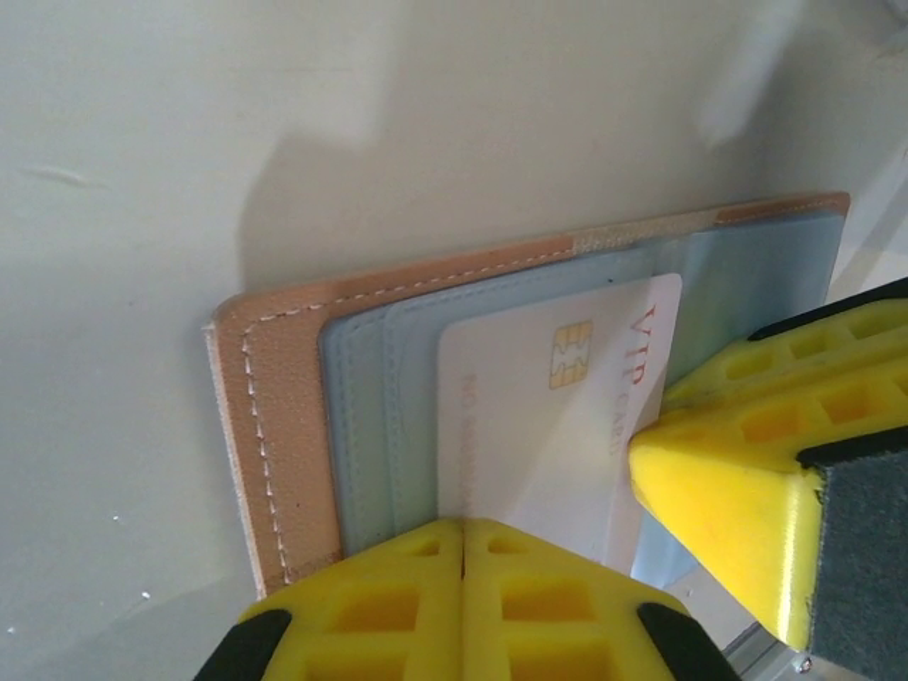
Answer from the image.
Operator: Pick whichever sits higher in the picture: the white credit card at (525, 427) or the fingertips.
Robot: The white credit card at (525, 427).
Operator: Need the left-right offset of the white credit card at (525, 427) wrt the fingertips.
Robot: 0.010 meters right.
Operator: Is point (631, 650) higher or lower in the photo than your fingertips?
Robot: Lower.
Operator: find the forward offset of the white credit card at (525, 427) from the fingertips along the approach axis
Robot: 0.010 meters.
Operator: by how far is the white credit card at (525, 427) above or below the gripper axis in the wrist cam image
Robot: 0.018 meters up.
